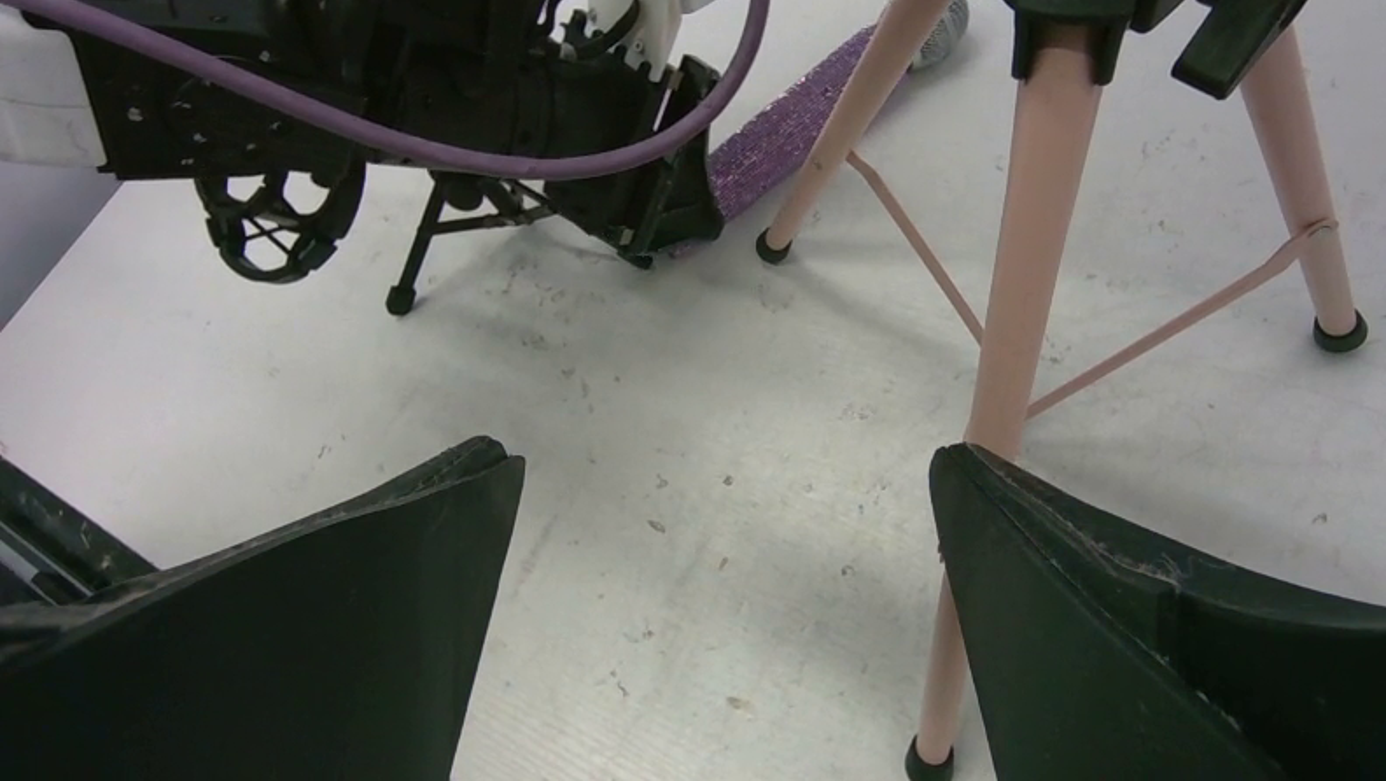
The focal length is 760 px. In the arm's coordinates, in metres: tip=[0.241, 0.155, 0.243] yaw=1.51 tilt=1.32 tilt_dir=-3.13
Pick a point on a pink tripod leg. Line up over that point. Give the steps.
Pink tripod leg: at (1059, 97)
Spot straight below the gripper: (859, 607)
Error right in the image ≈ 0.070 m
Error up in the image ≈ 0.055 m
Image right, in the arm's axes = (cos(yaw), sin(yaw)) = (cos(1.51), sin(1.51)) = (0.061, 0.998)
Image up, in the arm's axes = (-sin(yaw), cos(yaw)) = (-0.998, 0.061)
Move = error right × image right + error up × image up = 0.070 × (0.061, 0.998) + 0.055 × (-0.998, 0.061) = (-0.051, 0.073) m
Target = tip + move = (0.241, 0.155) + (-0.051, 0.073) = (0.190, 0.228) m
Length of the move = √((-0.051)² + 0.073²) = 0.089 m
Lined up before moving (within 0.02 m)? 0.089 ≥ 0.02, so no
